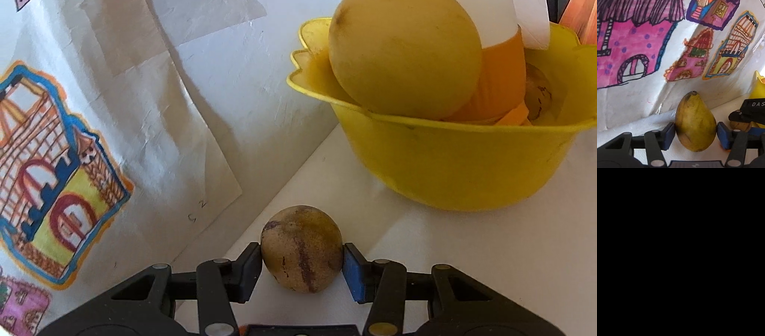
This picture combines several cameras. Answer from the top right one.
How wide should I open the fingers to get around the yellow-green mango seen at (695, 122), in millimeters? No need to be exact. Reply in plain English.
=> For the yellow-green mango seen at (695, 122), the width is 44 millimetres.
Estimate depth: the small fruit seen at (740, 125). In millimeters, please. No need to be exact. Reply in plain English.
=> The camera sees the small fruit seen at (740, 125) at a depth of 227 millimetres.
